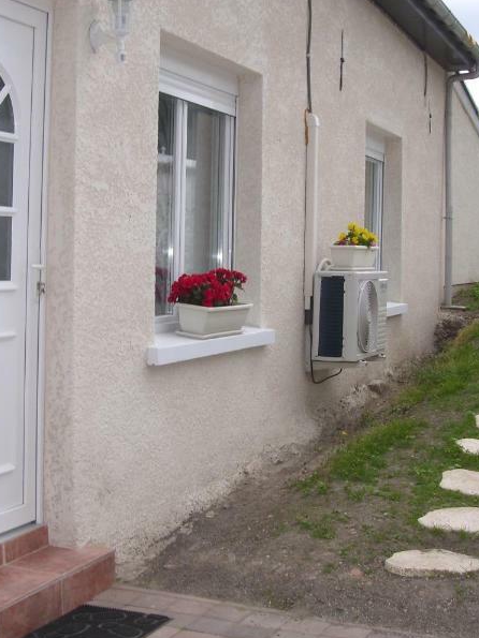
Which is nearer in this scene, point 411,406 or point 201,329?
point 201,329

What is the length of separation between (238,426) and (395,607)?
6.56 feet

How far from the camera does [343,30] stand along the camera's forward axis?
7316mm

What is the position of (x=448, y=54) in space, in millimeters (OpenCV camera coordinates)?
(2352, -2987, 10113)

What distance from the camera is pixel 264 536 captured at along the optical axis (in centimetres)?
480

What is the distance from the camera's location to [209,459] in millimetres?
5390

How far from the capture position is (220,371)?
5.48 metres

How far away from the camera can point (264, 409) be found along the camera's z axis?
20.1ft

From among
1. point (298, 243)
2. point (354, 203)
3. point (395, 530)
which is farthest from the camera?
point (354, 203)

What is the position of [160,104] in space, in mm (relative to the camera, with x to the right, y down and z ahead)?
(-463, -1259, 5227)

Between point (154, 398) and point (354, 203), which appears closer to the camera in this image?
point (154, 398)

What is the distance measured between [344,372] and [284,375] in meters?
1.33

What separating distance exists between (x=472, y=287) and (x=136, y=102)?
355 inches

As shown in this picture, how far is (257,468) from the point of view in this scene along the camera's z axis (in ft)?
19.6

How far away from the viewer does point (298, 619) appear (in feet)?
12.9

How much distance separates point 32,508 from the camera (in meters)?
4.19

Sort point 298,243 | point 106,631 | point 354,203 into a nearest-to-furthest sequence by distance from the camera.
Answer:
point 106,631 < point 298,243 < point 354,203

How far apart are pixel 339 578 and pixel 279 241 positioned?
2.68 m

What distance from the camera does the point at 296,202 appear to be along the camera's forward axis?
6.52 metres

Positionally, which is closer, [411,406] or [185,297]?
[185,297]

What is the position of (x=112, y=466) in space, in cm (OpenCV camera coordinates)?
(-62, 72, 442)

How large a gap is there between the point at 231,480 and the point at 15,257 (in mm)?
2287

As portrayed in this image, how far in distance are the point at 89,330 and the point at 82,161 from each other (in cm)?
79
